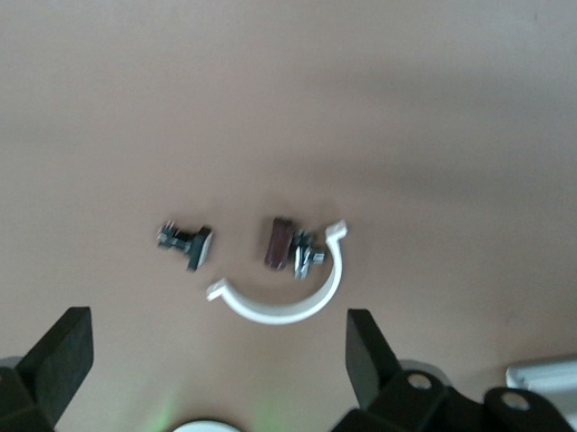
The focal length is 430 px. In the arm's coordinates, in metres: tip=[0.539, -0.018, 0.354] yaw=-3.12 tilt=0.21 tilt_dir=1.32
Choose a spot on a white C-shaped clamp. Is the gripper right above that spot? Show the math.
White C-shaped clamp: pixel (277, 316)
Spot straight below the gripper: (254, 134)
Gap right in the image ≈ 0.028 m
Gap up in the image ≈ -0.247 m
Image right, in the arm's axes = (cos(yaw), sin(yaw)) = (cos(-3.12), sin(-3.12)) = (-1.000, -0.022)
Image up, in the arm's axes = (-sin(yaw), cos(yaw)) = (0.022, -1.000)
Move = gap right × image right + gap up × image up = 0.028 × (-1.000, -0.022) + (-0.247) × (0.022, -1.000) = (-0.033, 0.246) m
Goal = tip + move = (0.539, -0.018) + (-0.033, 0.246) = (0.506, 0.228) m
Distance to move = √((-0.033)² + 0.246²) = 0.248 m
Lined up (within 0.02 m)? 0.248 ≥ 0.02, so no
